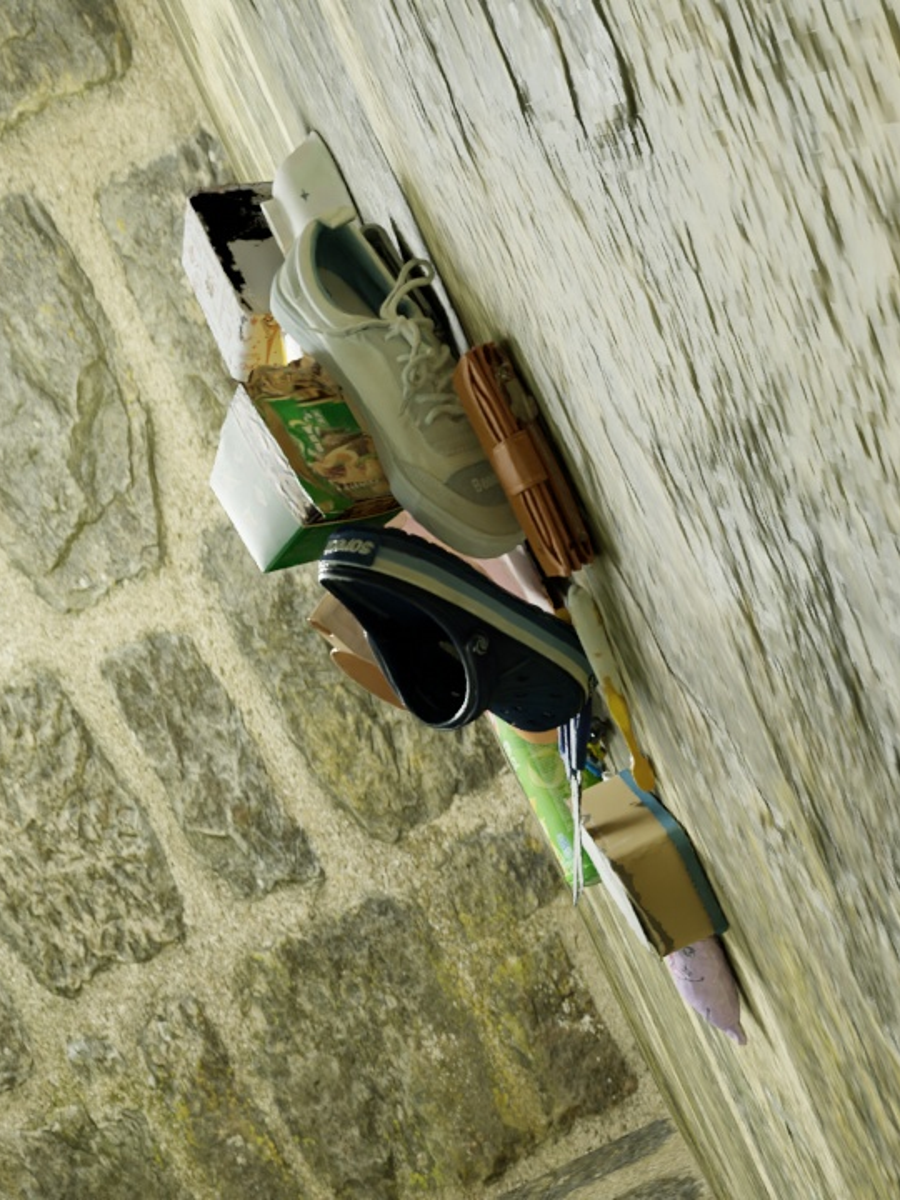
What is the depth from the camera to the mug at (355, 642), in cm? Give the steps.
Opposite edges: (478, 562), (380, 701)
Physical size parallel to the image plane ≈ 12.0 cm
Size in the image = √((478 − 380)² + (701 − 562)²) = 170 px
Focal length ≈ 1530 px
Distance from the camera = focal length × physical size / size in the image = 1530 × 12.0 / 170 = 108.0 cm
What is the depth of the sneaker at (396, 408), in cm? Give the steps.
Opposite edges: (305, 224), (518, 546)
Physical size parallel to the image plane ≈ 23.5 cm
Size in the image = √((518 − 305)² + (546 − 224)²) = 386 px
Distance from the camera = focal length × physical size / size in the image = 1530 × 23.5 / 386 = 93.1 cm
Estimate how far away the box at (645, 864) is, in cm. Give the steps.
Opposite edges: (604, 780), (689, 945)
Physical size parallel to the image plane ≈ 13.1 cm
Size in the image = √((689 − 604)² + (945 − 780)²) = 186 px
Distance from the camera = focal length × physical size / size in the image = 1530 × 13.1 / 186 = 107.8 cm
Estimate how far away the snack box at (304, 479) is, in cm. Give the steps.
Opposite edges: (238, 384), (327, 538)
Physical size parallel to the image plane ≈ 11.5 cm
Size in the image = √((327 − 238)² + (538 − 384)²) = 178 px
Distance from the camera = focal length × physical size / size in the image = 1530 × 11.5 / 178 = 98.8 cm
